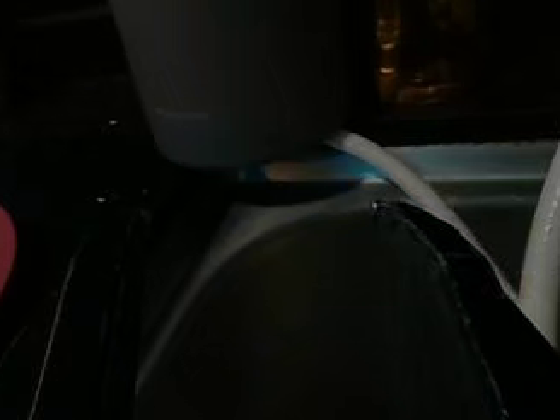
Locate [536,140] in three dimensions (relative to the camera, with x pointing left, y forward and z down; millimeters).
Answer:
(-122, 341, -34)

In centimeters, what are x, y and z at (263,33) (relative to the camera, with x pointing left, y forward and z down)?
(0.8, 31.3, -8.2)

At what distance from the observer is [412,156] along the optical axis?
351 millimetres

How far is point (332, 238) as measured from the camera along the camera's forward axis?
34.9 centimetres

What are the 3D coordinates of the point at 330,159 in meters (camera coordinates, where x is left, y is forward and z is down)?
(-0.026, 0.365, -0.028)

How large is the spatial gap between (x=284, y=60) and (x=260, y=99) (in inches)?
0.87

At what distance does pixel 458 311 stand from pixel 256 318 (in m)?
0.27

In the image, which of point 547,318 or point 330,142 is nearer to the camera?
point 547,318

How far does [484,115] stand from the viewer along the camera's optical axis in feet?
1.15

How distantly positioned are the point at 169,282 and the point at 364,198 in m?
0.11

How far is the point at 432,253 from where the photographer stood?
3.57 inches

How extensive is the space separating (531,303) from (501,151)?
0.499 ft

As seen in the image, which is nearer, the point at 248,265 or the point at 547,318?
the point at 547,318

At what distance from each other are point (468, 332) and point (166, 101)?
0.28 meters

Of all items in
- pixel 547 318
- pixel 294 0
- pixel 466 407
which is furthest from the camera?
pixel 294 0

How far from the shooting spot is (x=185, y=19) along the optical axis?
1.016ft

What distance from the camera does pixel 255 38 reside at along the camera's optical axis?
31.3 cm

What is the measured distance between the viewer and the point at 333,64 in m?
0.34

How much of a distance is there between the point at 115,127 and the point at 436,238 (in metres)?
0.35

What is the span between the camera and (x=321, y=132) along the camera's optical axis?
352 mm

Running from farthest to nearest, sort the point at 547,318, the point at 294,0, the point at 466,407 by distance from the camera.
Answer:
the point at 294,0
the point at 547,318
the point at 466,407

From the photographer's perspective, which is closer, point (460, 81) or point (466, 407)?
point (466, 407)

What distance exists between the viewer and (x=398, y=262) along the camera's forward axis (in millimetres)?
100
